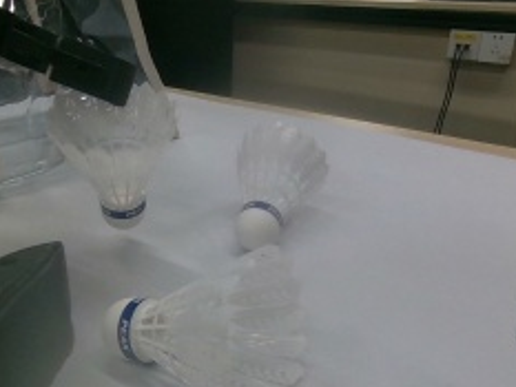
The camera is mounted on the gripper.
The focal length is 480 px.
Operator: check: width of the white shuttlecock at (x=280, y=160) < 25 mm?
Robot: no
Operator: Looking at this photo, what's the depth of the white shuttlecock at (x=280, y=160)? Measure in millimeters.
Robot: 293 mm
